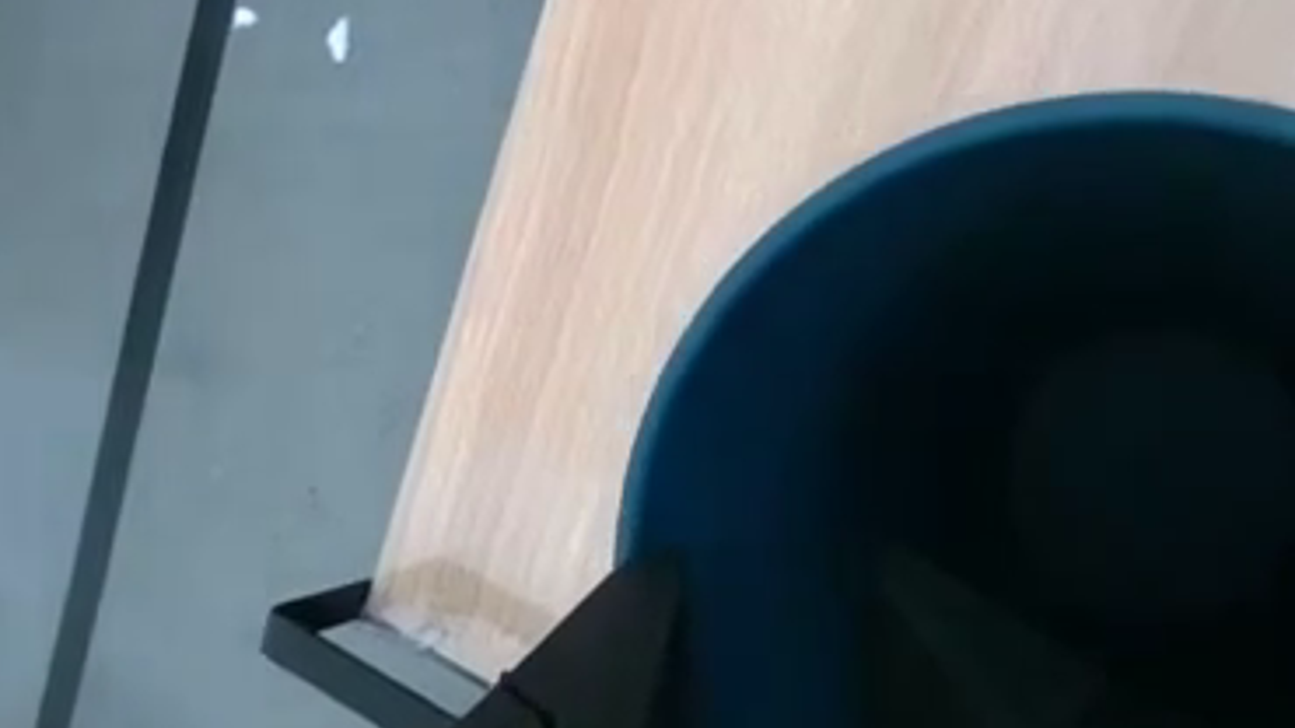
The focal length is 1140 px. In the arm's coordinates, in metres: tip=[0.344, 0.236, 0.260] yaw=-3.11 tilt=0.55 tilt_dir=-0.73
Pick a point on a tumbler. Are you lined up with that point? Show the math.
Tumbler: pixel (1184, 530)
Spot straight below the gripper: (813, 579)
Error right in the image ≈ 0.038 m
Error up in the image ≈ 0.000 m
Image right, in the arm's axes = (cos(yaw), sin(yaw)) = (cos(-3.11), sin(-3.11)) = (-1.000, -0.032)
Image up, in the arm's axes = (-sin(yaw), cos(yaw)) = (0.032, -1.000)
Move = error right · image right + error up · image up = 0.038 · (-1.000, -0.032) + 0.000 · (0.032, -1.000) = (-0.038, -0.001) m
New position = tip + move = (0.344, 0.236) + (-0.038, -0.001) = (0.306, 0.235) m
Distance to move = √((-0.038)² + (-0.001)²) = 0.038 m
Lined up (within 0.02 m)? 0.038 ≥ 0.02, so no
